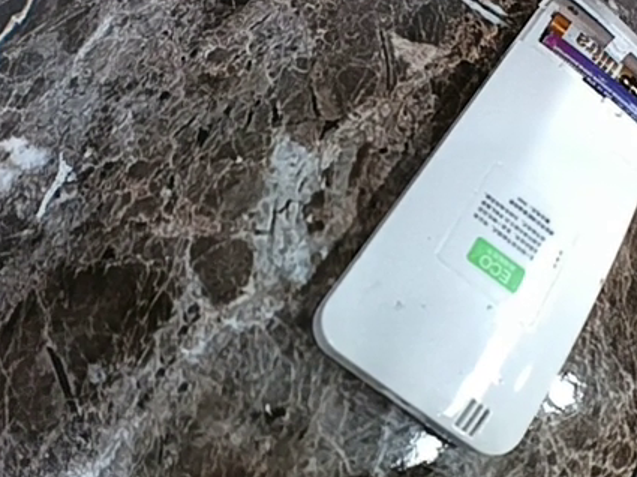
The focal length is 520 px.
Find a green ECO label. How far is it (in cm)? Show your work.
Pixel: (486, 257)
Edge pixels: (472, 247), (521, 283)
Span in pixels = sqrt((521 - 472)^2 + (283 - 247)^2) = 61 px
Physical span ≈ 1.4 cm
Depth = focal length * physical span / span in pixels = 520 * 1.4 / 61 = 11.9 cm
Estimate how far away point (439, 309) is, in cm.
11.0
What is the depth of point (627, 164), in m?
0.127
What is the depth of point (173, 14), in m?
0.136
